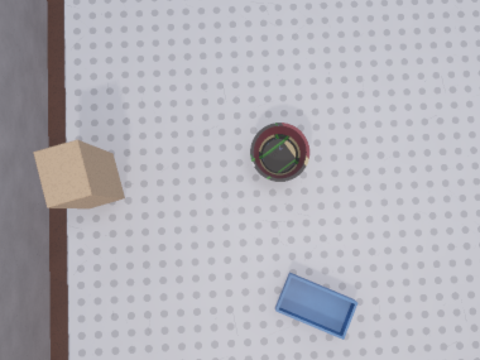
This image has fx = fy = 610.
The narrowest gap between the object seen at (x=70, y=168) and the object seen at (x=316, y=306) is 0.198 meters.
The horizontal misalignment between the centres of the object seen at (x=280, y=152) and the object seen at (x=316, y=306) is 0.166 meters.
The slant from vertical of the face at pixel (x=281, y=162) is 90°.
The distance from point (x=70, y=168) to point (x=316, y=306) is 0.300 meters.
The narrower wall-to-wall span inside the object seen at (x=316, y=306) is 0.036 meters.
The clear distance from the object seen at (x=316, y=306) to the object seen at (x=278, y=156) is 0.098 meters.
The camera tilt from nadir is 4°.
